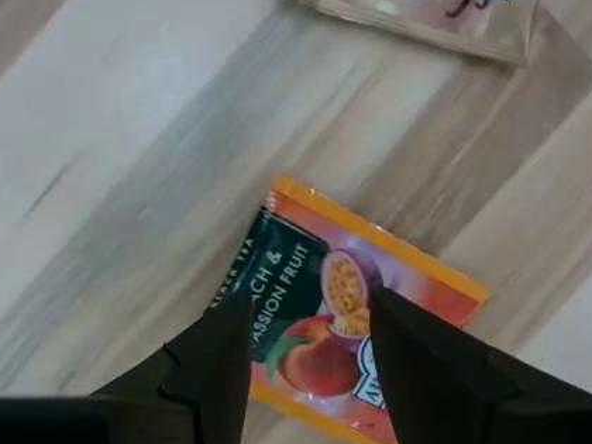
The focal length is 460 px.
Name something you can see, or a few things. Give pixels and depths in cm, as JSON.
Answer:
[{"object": "orange sachet", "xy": [426, 292], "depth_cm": 14.5}]

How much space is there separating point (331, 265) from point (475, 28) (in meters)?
0.081

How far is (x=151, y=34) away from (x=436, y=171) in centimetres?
9.3

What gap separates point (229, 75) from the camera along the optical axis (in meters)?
0.133

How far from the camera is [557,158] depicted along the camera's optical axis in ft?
0.483

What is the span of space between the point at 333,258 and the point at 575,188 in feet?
0.266

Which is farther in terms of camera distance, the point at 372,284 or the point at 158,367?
the point at 372,284

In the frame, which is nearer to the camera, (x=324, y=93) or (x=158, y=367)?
(x=158, y=367)

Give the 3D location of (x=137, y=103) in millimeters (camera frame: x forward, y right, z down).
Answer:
(130, -46, -34)

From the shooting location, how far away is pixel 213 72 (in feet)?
0.433

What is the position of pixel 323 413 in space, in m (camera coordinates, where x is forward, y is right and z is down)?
(0.146, 0.009, 0.062)

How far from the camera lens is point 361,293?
14.3 cm

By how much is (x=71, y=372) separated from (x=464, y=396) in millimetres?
120

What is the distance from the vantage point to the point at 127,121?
0.131m

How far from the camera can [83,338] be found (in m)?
0.136

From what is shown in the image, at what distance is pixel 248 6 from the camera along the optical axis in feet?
0.430

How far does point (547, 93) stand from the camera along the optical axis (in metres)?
0.144
